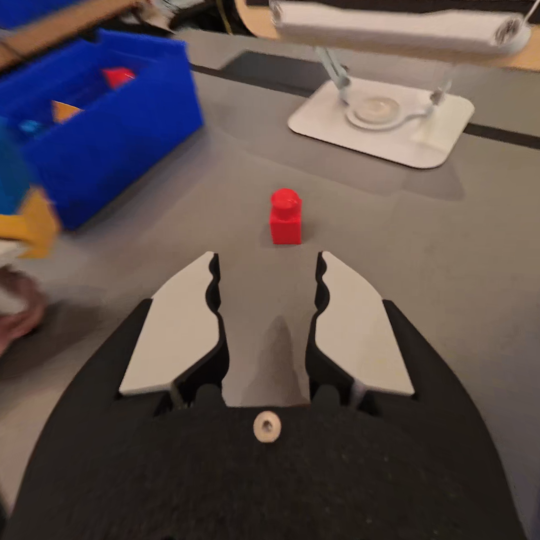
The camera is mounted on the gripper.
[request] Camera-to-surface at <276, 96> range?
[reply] ~0.405 m
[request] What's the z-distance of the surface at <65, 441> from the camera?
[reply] ~0.050 m
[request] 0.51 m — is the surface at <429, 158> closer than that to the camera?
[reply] yes
